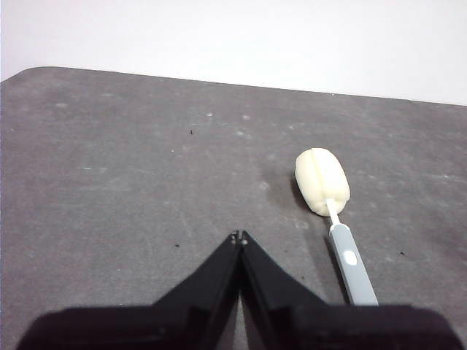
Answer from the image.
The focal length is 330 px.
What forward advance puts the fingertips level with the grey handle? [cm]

10.0 cm

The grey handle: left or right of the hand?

right

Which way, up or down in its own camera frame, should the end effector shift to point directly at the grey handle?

down

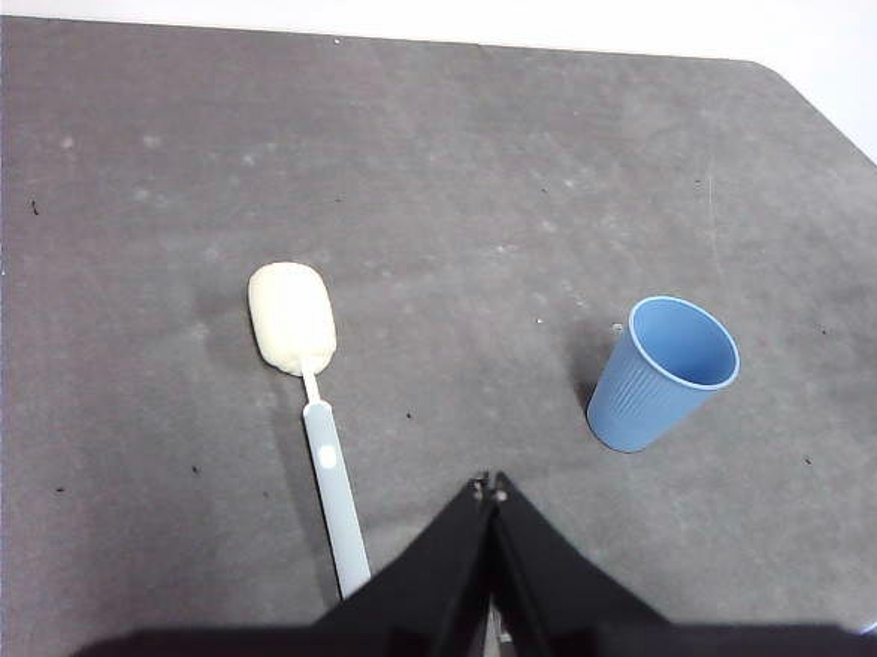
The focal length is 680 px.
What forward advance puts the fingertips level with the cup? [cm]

36.6 cm

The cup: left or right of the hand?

right

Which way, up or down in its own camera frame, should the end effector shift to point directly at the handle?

down

